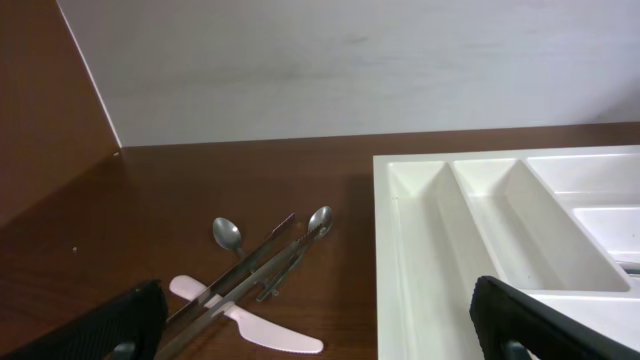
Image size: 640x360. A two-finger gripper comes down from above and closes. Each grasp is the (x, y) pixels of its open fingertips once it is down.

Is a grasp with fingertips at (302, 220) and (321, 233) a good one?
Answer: No

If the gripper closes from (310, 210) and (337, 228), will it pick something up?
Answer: Yes

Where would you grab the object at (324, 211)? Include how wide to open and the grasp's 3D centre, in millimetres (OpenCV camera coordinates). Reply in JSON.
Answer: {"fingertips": [[308, 209], [339, 230]], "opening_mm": 60, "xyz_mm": [2, 47, 396]}

